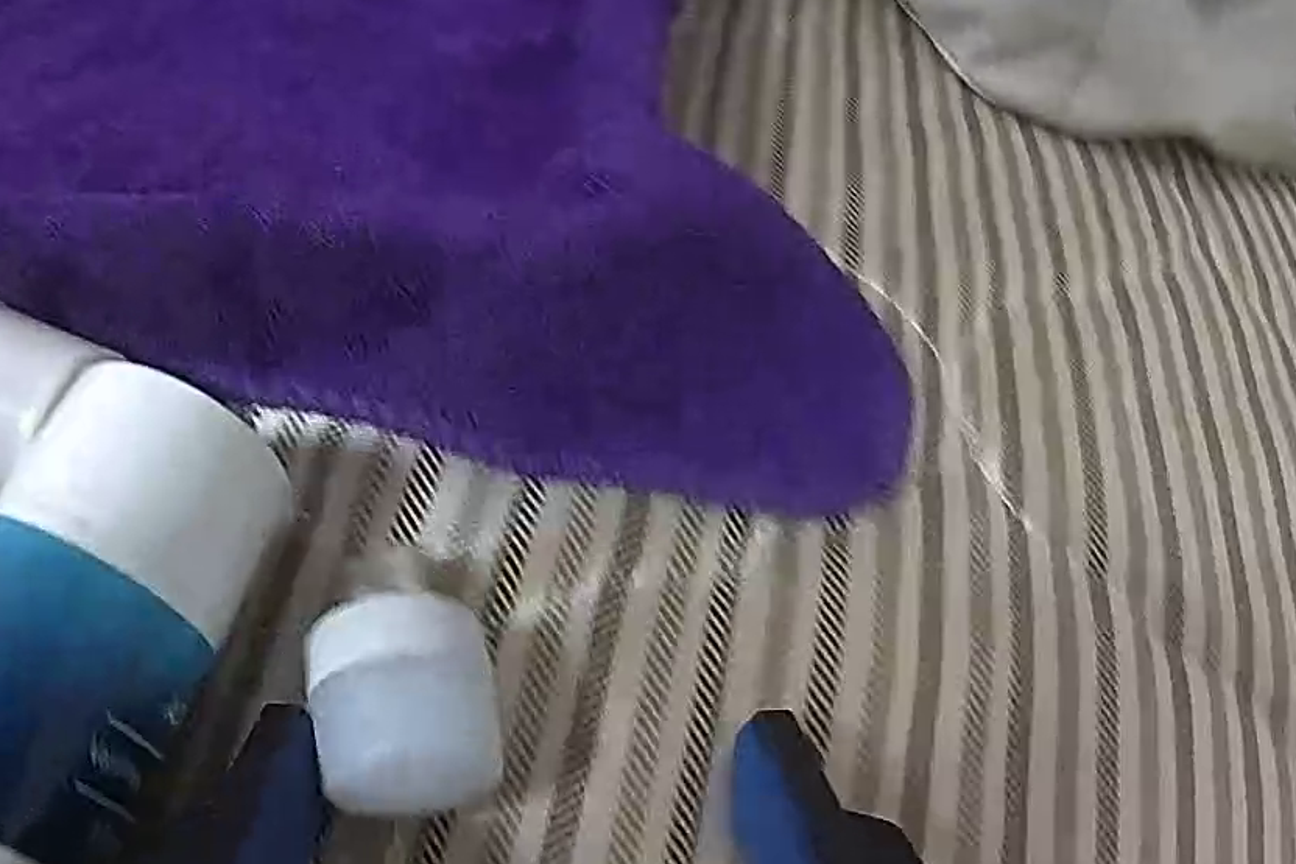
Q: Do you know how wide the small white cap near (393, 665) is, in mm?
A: About 23 millimeters, judging by the image.
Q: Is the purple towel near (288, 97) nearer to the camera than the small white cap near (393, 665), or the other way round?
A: The small white cap is closest.
